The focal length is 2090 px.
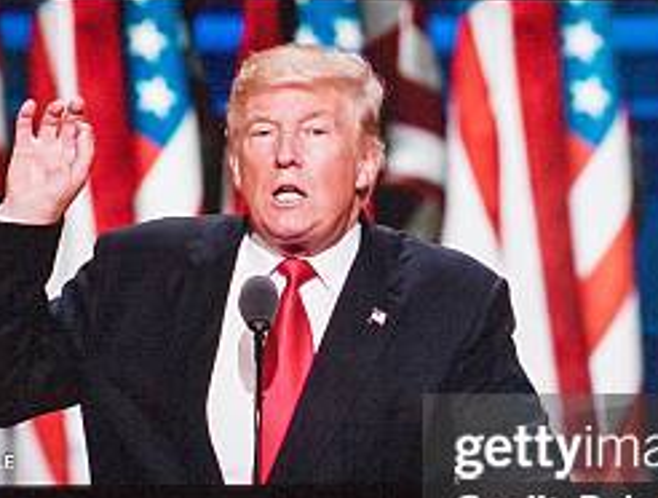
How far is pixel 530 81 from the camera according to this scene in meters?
1.95

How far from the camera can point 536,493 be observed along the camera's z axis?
2010 millimetres

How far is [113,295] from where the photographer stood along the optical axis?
1941 mm

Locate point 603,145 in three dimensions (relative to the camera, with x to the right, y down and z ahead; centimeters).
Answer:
(26, -10, 197)

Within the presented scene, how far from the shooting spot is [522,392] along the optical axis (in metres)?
1.97

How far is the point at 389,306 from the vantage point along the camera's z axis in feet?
6.43

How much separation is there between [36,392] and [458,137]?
460mm

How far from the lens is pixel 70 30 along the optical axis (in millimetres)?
1913

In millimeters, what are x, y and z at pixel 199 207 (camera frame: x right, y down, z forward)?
(-120, -38, 1924)

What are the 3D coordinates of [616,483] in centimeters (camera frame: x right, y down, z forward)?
(28, 23, 202)

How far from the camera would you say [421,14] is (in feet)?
6.37

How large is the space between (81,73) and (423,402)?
0.45 m

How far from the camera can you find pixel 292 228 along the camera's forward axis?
1.94 metres

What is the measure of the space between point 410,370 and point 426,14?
1.10 feet

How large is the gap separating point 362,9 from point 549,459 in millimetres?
461

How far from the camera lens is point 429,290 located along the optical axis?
1961mm

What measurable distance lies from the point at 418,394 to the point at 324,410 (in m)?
0.09

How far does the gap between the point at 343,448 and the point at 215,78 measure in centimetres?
37
